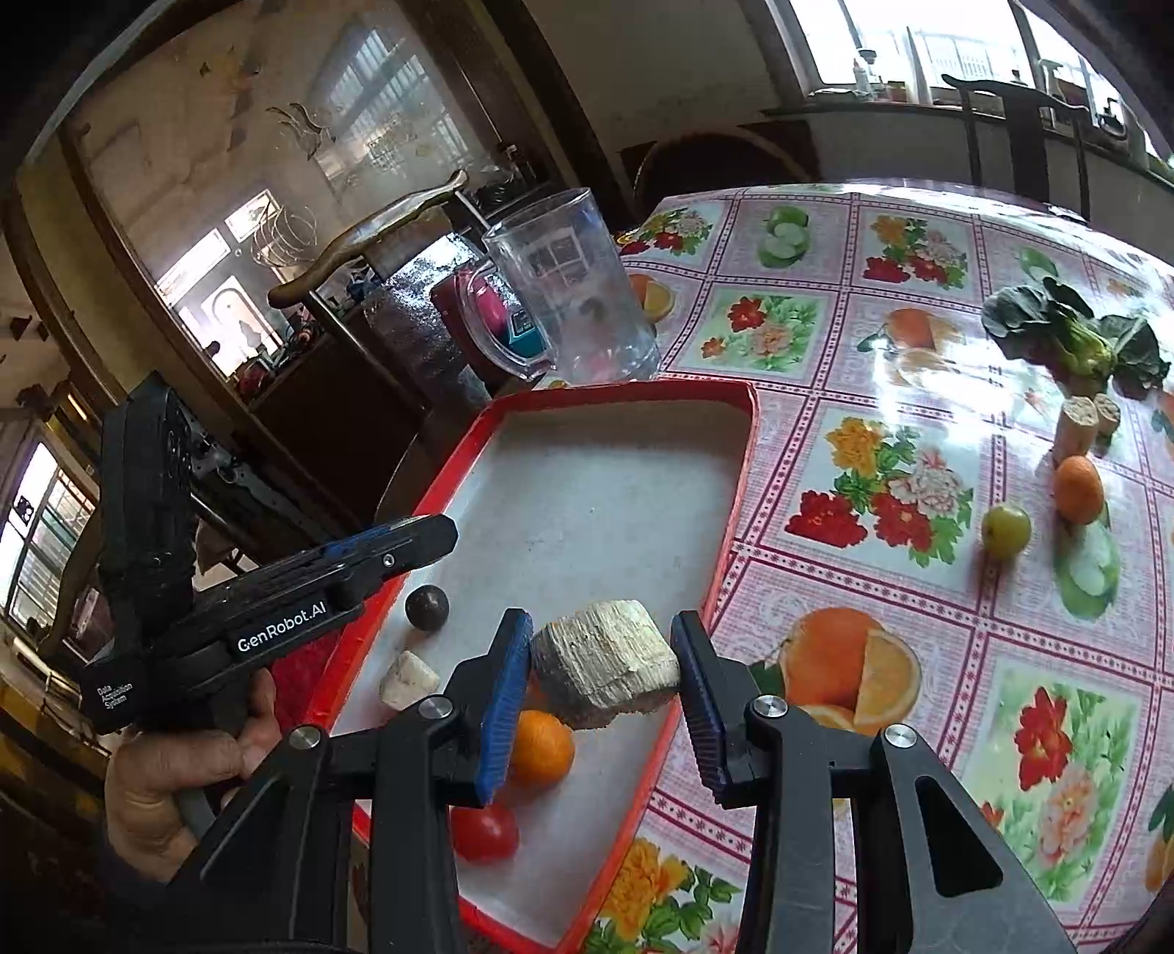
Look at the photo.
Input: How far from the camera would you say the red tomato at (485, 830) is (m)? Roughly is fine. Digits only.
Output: 0.14
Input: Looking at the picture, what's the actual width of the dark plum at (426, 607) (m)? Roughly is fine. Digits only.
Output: 0.03
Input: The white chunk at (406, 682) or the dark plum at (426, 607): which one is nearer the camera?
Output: white chunk
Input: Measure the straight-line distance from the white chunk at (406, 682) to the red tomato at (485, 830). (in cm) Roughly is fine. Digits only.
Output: 9
